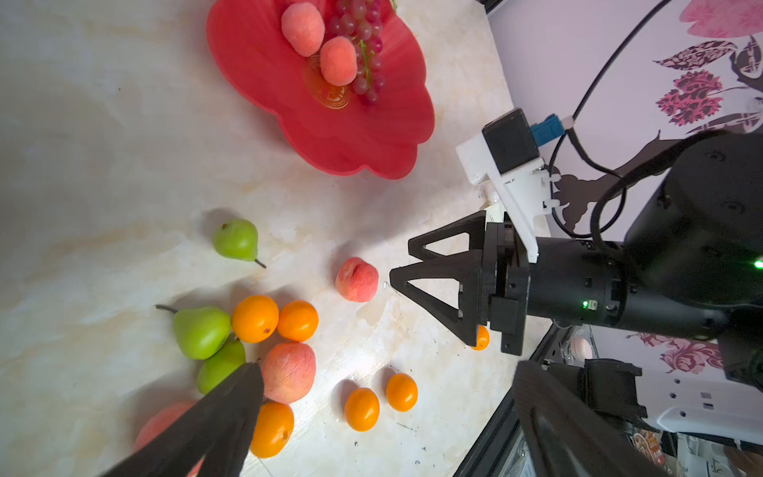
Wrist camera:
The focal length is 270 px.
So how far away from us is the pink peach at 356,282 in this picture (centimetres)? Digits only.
24.5
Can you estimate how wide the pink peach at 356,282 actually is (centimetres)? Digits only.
3.9
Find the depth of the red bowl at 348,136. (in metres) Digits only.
0.313
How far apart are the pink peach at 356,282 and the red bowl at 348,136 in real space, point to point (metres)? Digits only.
0.163
